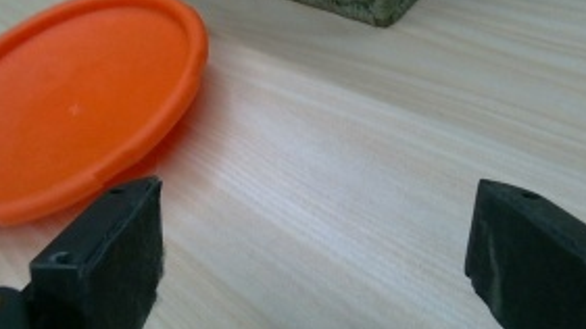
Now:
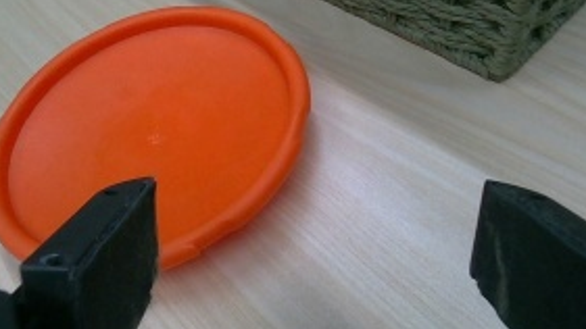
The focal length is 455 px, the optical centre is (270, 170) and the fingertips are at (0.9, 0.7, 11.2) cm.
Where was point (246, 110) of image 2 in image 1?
[157, 73]
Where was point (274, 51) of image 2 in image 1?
[180, 18]
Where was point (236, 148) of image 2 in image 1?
[148, 105]
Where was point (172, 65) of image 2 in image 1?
[90, 46]
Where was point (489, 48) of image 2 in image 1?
out of view
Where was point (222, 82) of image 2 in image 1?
[135, 53]
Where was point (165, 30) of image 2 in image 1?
[83, 16]
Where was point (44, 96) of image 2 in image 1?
out of view
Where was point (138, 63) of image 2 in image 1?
[58, 48]
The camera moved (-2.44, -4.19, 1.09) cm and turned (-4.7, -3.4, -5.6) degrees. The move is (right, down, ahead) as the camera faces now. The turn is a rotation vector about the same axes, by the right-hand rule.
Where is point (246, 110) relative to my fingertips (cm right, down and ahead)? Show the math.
Match in image 1: (157, 73)
Lens distortion: small
Corrected for the turn = (157, 73) rotated by (4.7, 3.4, 5.6) degrees = (195, 25)
Disparity in y = 25 - 110 = -85 px
Pixels from centre = 25 - 170 = -145 px
Depth = (focal length * move down - pixels from centre * move ahead) / disparity = (455 * (-4.19) - (-145) * 1.09) / (-85) = (-1906.45 - (-158.05)) / (-85) = -1748.4 / (-85) = 20.6 cm
Right of the camera = (x - centre x) * depth / focal length = (246 - 270) * 20.6 / 455 = -1.1 cm
Down from the camera = (y - centre y) * depth / focal length = (110 - 170) * 20.6 / 455 = -2.7 cm
Offset = (right, down, depth) - fingertips = (-1.1, -2.7, 20.6) - (0.9, 0.7, 11.2) = (-2.0, -3.4, 9.4) cm
Would the fingertips close on that exact spot? no
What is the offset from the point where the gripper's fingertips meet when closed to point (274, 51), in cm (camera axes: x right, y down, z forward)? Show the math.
Match in image 1: (180, 18)
Lens distortion: small
Corrected for the turn = (180, 18) rotated by (4.7, 3.4, 5.6) degrees = (223, -30)
Disparity in y = -30 - 51 = -81 px
Pixels from centre = -30 - 170 = -200 px
Depth = (focal length * move down - pixels from centre * move ahead) / disparity = (455 * (-4.19) - (-200) * 1.09) / (-81) = (-1906.45 - (-218)) / (-81) = -1688.45 / (-81) = 20.8 cm
Right of the camera = (x - centre x) * depth / focal length = (274 - 270) * 20.8 / 455 = 0.2 cm
Down from the camera = (y - centre y) * depth / focal length = (51 - 170) * 20.8 / 455 = -5.4 cm
Offset = (right, down, depth) - fingertips = (0.2, -5.4, 20.8) - (0.9, 0.7, 11.2) = (-0.7, -6.1, 9.6) cm
Would the fingertips close on that exact spot? no
